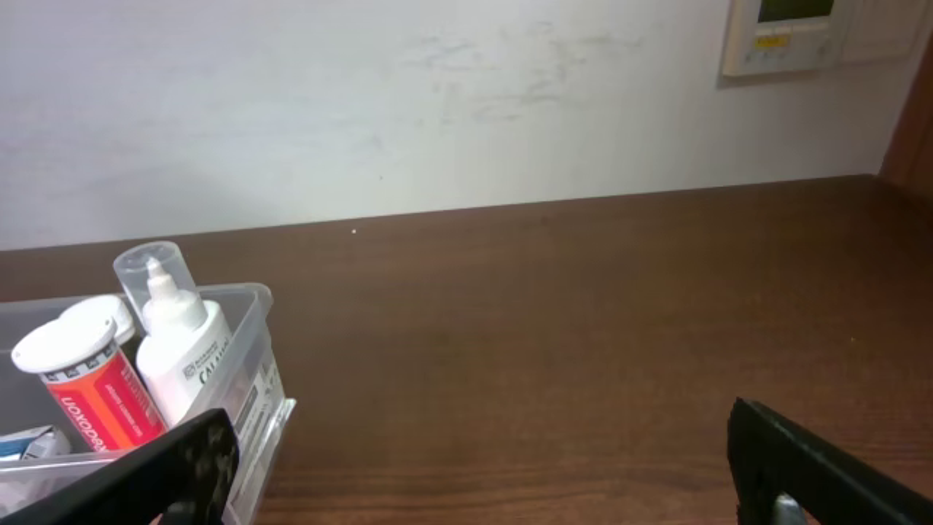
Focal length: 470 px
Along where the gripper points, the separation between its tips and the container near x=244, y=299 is 18.0 centimeters.
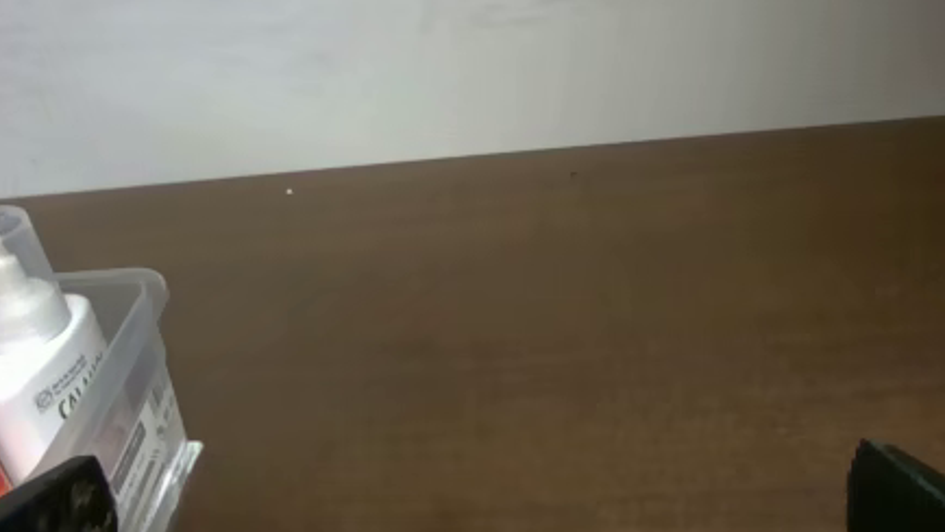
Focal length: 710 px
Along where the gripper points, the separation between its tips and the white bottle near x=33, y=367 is 13.2 centimeters.
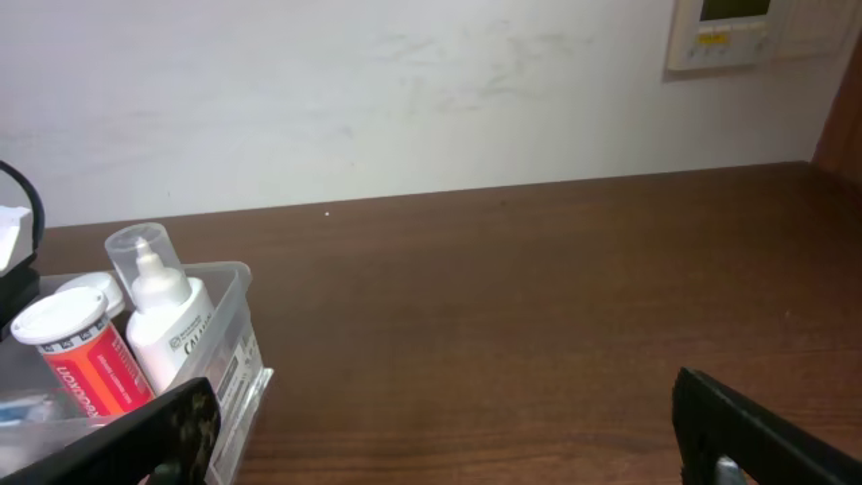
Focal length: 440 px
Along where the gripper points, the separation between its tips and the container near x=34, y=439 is 6.7 centimeters.
